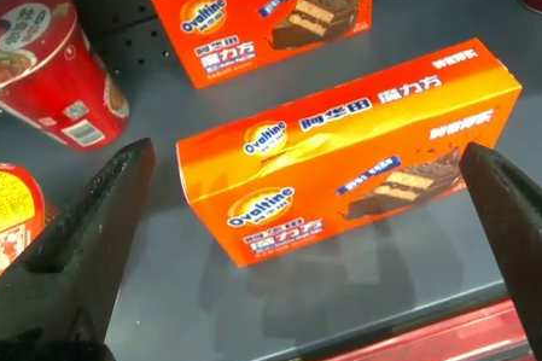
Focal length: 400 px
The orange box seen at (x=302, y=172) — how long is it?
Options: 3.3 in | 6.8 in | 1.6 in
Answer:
6.8 in
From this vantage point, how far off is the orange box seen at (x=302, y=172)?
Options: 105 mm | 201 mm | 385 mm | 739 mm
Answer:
201 mm
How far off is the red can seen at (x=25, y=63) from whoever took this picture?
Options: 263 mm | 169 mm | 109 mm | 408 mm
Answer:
263 mm
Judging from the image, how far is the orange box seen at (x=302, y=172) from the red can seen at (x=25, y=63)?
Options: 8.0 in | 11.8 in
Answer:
8.0 in
